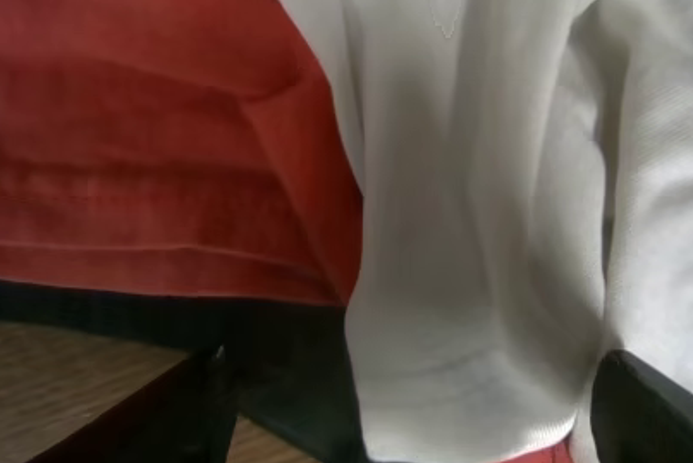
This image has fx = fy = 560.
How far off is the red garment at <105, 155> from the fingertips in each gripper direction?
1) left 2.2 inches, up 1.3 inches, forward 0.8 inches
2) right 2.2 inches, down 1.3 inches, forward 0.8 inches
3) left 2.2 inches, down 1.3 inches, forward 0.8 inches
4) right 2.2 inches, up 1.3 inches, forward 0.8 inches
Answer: 1
